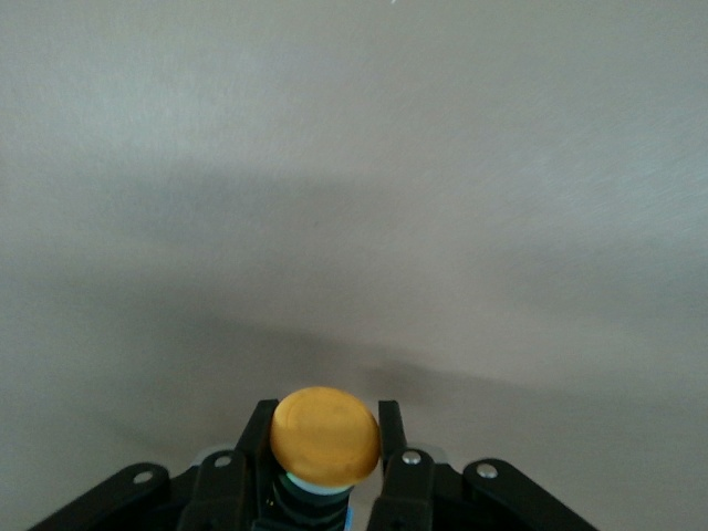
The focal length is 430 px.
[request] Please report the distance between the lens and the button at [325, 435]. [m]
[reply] 0.138
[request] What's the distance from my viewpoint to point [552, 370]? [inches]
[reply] 7.7
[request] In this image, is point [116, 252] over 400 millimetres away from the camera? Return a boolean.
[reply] false
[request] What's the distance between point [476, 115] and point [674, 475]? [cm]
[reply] 18.7
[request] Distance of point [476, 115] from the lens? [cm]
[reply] 18.0
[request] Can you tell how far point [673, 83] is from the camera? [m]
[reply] 0.167
